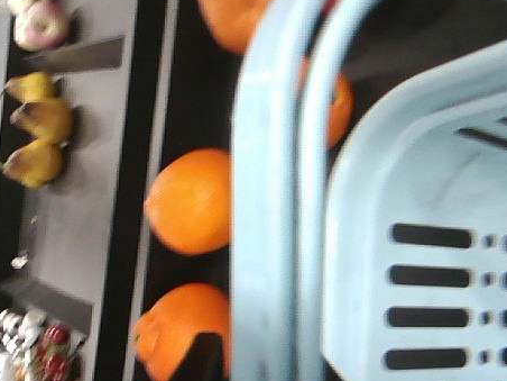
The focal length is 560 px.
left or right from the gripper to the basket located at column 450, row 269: Right
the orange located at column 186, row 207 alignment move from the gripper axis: Left by 4.8 cm, down by 8.3 cm
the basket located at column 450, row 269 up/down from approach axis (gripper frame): Down by 2.7 cm
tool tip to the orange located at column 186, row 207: 35.5 cm
